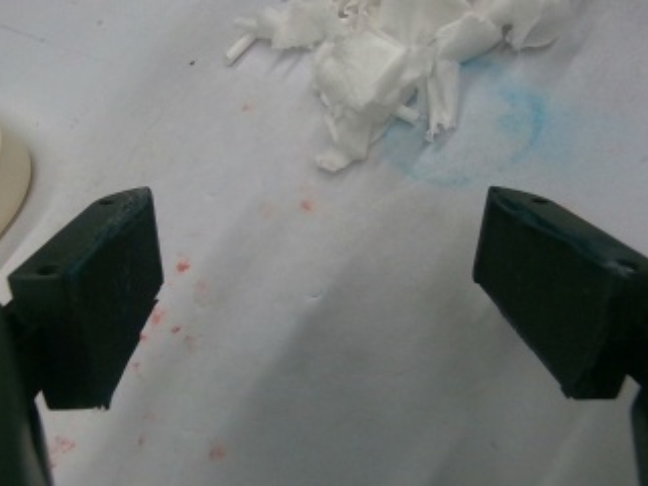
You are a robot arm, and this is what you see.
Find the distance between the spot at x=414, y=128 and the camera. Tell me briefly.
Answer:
Looks like 13.8 centimetres.
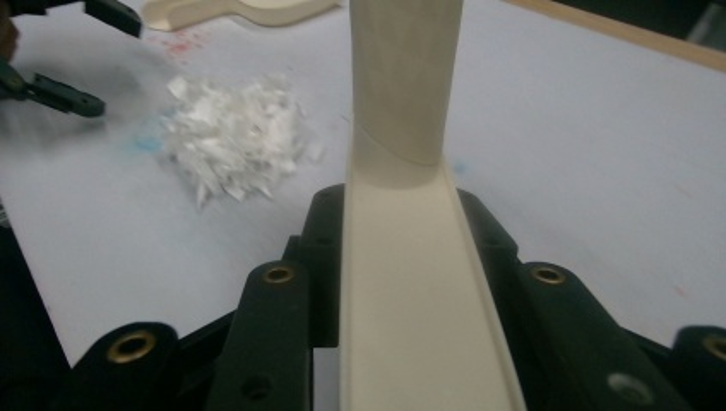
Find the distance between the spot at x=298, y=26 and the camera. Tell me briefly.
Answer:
Looks like 38.1 centimetres.
